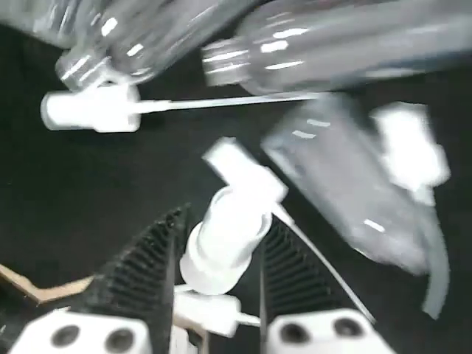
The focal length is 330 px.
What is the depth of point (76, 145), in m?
0.182
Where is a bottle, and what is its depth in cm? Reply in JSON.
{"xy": [304, 44], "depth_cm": 14.7}
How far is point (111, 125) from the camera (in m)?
0.168
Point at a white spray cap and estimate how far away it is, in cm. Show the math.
Position in the image: (100, 110)
Opposite edges: (89, 89), (91, 128)
Size in the image = √((91 − 89)² + (128 − 89)²) = 39 px
True size ≈ 1.9 cm
Distance = focal length × true size / size in the image = 330 × 1.9 / 39 = 16.1 cm
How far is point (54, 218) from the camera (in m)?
0.194
